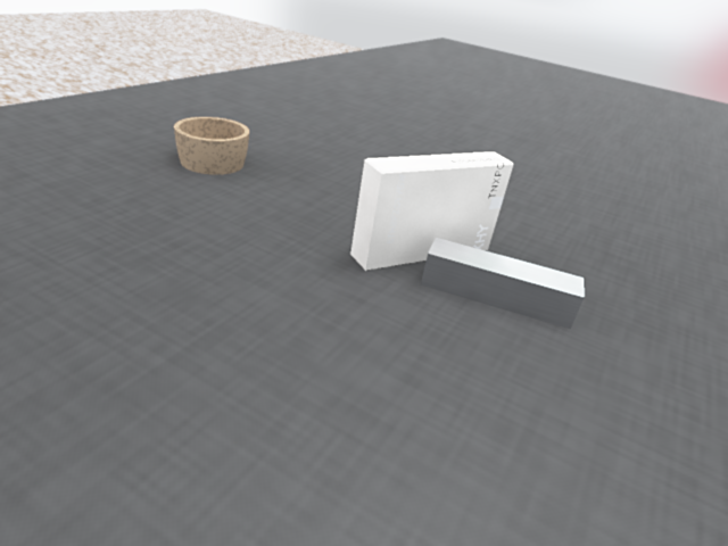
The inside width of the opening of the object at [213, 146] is 3.8 centimeters.
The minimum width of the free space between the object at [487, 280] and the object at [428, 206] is 0.6 centimeters.
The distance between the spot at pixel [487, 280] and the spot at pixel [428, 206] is 4.4 centimeters.
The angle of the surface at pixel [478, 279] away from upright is 0°.
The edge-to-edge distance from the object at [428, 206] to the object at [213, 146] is 10.9 centimeters.
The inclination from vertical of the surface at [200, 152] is 6°.
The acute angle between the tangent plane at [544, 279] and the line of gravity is 89°.
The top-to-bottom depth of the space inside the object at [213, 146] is 1.7 centimeters.
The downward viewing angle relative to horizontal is 31°.
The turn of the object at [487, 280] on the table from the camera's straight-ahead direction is 77°.
